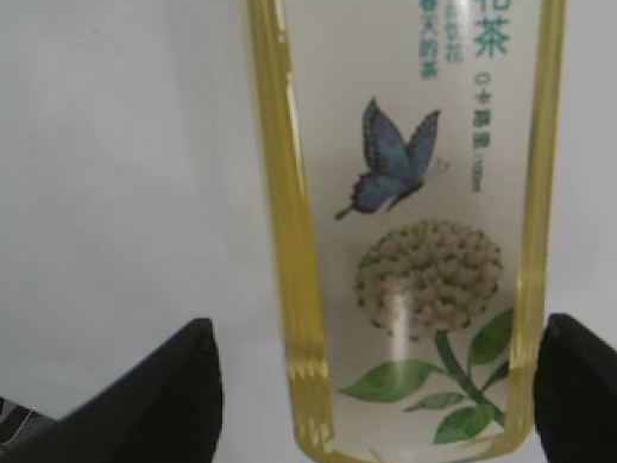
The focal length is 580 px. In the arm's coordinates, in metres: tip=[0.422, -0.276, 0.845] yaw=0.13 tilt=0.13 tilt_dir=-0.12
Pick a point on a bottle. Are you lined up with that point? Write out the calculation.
Bottle: pixel (408, 63)
Going straight down, the gripper lands at: (377, 333)
Gap right in the image ≈ 0.006 m
Gap up in the image ≈ 0.056 m
Image right, in the arm's axes = (cos(yaw), sin(yaw)) = (cos(0.13), sin(0.13)) = (0.992, 0.130)
Image up, in the arm's axes = (-sin(yaw), cos(yaw)) = (-0.130, 0.992)
Move = gap right * image right + gap up * image up = 0.006 * (0.992, 0.130) + 0.056 * (-0.130, 0.992) = (-0.001, 0.056) m
Target = tip + move = (0.422, -0.276) + (-0.001, 0.056) = (0.421, -0.220) m
Distance to move = sqrt((-0.001)^2 + 0.056^2) = 0.056 m
Lined up (within 0.02 m)? 0.056 >= 0.02, so no
